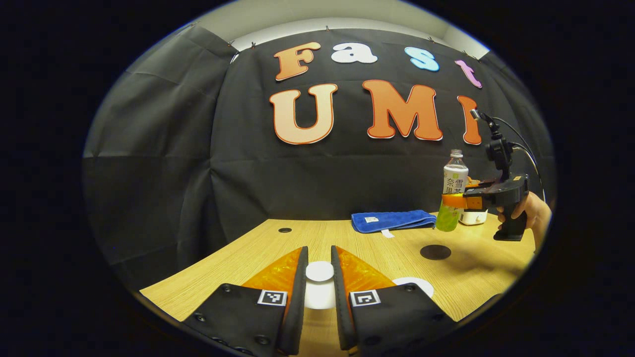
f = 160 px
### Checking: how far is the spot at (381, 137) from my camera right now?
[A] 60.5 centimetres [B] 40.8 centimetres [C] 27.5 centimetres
A

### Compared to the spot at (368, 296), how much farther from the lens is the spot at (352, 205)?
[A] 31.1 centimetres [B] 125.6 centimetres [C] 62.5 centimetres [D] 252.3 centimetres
C

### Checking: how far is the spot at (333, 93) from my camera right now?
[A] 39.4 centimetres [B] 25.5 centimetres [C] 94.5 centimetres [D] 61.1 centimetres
D

